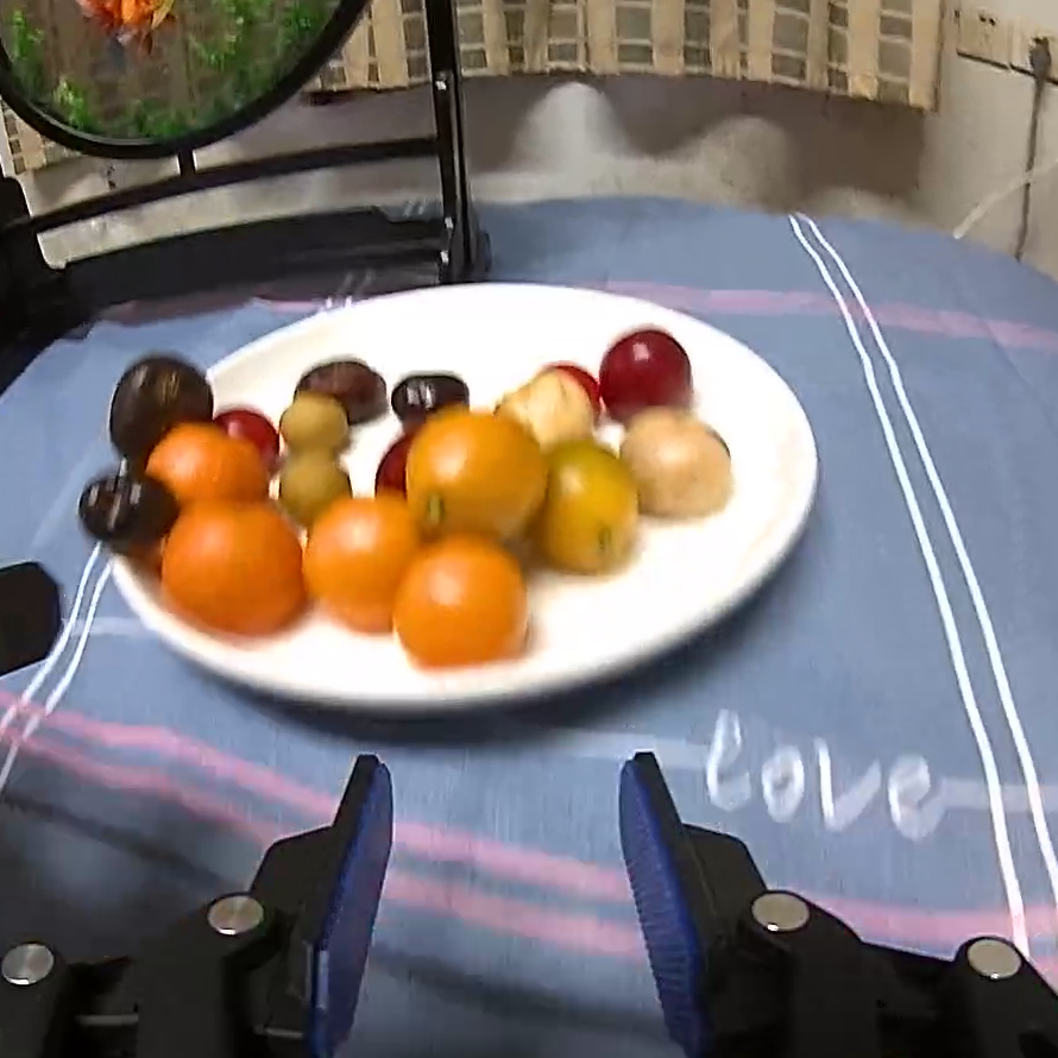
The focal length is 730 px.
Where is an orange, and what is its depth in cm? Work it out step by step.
Pixel: (358, 552)
Edge pixels: (336, 617), (380, 495)
Size in the image = sqrt((380 - 336)^2 + (617 - 495)^2) = 130 px
True size: about 3.7 cm
Depth = focal length * true size / size in the image = 730 * 3.7 / 130 = 20.8 cm
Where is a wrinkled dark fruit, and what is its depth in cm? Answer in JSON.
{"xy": [161, 391], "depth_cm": 23.1}
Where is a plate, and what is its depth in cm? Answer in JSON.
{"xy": [491, 332], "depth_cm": 33.4}
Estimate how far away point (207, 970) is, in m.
0.07
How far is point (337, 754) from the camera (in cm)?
19.3
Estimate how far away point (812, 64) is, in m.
0.62
